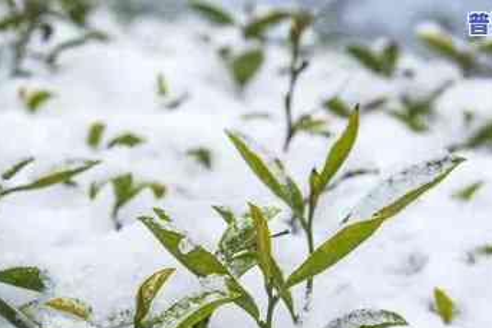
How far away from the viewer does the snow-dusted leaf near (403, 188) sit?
I'd estimate 40.9 centimeters.
